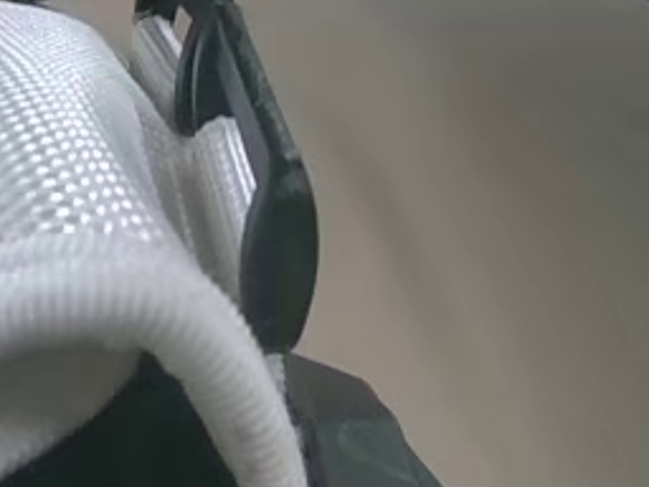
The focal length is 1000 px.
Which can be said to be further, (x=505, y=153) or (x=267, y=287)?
(x=505, y=153)

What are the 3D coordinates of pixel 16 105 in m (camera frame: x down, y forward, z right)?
(-0.010, 0.073, -0.023)

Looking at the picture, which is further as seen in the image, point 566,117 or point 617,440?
point 566,117

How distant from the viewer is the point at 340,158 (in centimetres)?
20.6

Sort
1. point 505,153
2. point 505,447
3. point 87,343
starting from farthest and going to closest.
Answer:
point 505,153 > point 505,447 > point 87,343

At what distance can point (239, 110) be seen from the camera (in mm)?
88

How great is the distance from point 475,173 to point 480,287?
0.04 m

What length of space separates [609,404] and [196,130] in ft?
0.28

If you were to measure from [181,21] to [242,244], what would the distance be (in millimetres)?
56

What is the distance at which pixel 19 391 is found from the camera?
5.8 centimetres

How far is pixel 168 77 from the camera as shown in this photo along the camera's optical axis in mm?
108

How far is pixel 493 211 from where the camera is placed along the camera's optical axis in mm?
193

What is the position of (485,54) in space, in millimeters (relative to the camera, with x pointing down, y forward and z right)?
(-43, 243, 36)

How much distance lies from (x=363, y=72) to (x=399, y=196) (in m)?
0.05

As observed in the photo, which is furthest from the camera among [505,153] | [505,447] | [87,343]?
[505,153]

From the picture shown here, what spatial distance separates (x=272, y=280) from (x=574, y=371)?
9.7cm

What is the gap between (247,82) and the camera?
0.294ft

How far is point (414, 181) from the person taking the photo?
20.0cm

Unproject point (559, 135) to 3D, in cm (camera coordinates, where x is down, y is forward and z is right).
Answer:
(-2.1, 21.6, 4.6)

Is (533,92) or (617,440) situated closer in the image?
(617,440)

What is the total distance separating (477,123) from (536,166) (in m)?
0.02

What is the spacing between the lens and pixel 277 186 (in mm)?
75

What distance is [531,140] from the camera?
0.701ft
